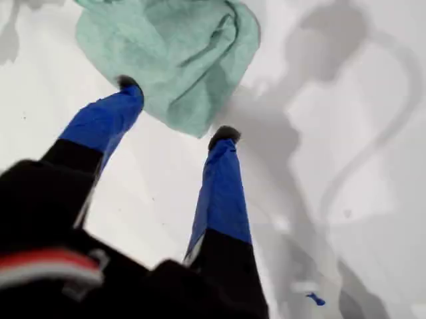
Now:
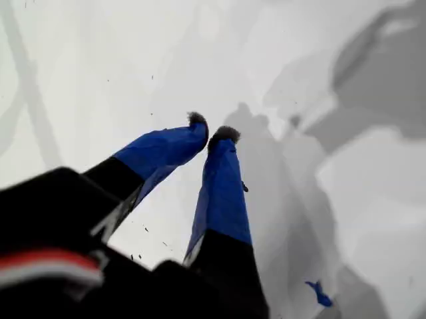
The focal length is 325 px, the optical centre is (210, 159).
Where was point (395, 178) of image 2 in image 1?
[318, 191]
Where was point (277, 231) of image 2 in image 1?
[272, 248]
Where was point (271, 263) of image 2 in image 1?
[278, 269]
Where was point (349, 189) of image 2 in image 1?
[299, 206]
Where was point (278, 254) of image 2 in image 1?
[279, 262]
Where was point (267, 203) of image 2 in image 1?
[260, 233]
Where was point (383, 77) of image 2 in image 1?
[287, 142]
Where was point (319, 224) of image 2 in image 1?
[293, 233]
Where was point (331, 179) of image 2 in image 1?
[287, 204]
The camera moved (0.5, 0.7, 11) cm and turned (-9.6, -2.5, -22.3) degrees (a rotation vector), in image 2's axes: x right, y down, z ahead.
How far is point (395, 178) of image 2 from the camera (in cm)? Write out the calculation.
Match in image 1: (318, 191)
Lens distortion: small
Without the rotation = (318, 191) rotated by (9.6, 2.5, 22.3) degrees = (322, 179)
Shift in x = 322 - 395 = -73 px
Pixels from centre = 322 - 210 = 112 px
Depth = (focal length * move right - pixels from centre * move ahead) / shift = (325 * 0.5 - 112 * 11) / (-73) = (162.5 - 1232) / (-73) = -1069.5 / (-73) = 14.7 cm
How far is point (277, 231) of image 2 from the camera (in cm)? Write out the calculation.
Match in image 1: (272, 248)
Lens distortion: small
Without the rotation = (272, 248) rotated by (9.6, 2.5, 22.3) degrees = (257, 212)
Shift in x = 257 - 277 = -20 px
Pixels from centre = 257 - 210 = 47 px
Depth = (focal length * move right - pixels from centre * move ahead) / shift = (325 * 0.5 - 47 * 11) / (-20) = (162.5 - 517) / (-20) = -354.5 / (-20) = 17.7 cm
